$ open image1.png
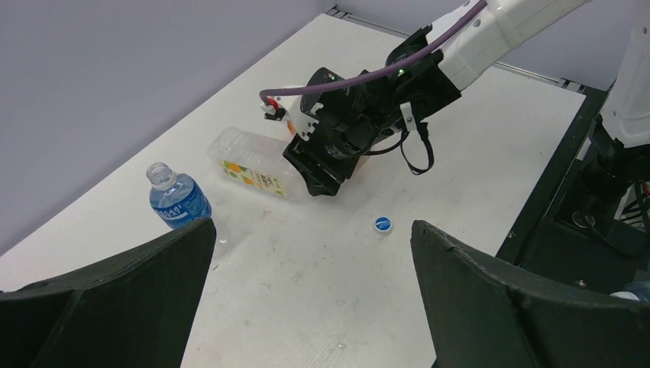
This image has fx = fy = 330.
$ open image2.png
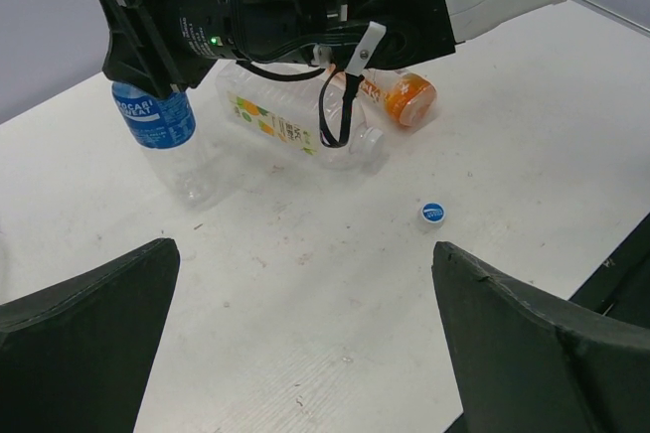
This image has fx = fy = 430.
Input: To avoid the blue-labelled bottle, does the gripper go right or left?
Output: Right.
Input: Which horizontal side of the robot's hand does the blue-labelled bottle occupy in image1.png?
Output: Left.
